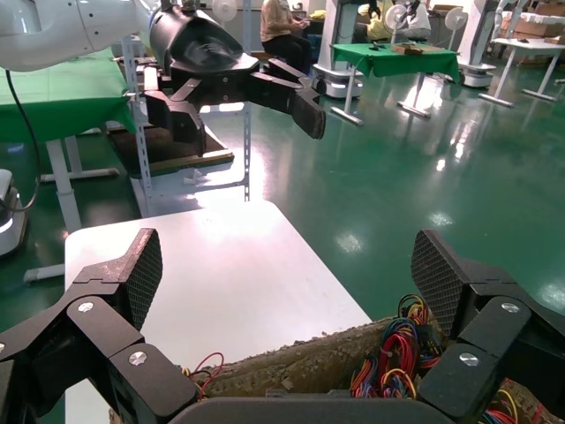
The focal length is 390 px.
Of the surface at column 539, row 114 and the surface at column 173, row 348, nearest the camera position is the surface at column 173, row 348.
Of the surface at column 5, row 233 and the surface at column 265, row 162, nearest the camera position is the surface at column 5, row 233.
Of the surface at column 350, row 111 and the surface at column 323, row 246, nearest the camera position is the surface at column 323, row 246.
The real-world distance between the surface at column 391, row 219 and the surface at column 539, row 114 is approximately 9.8 ft.
From the lens, the surface at column 391, row 219 is about 7.6 ft away.
The vector from the surface at column 5, row 233 to the surface at column 350, row 111 has a length of 10.4 ft.
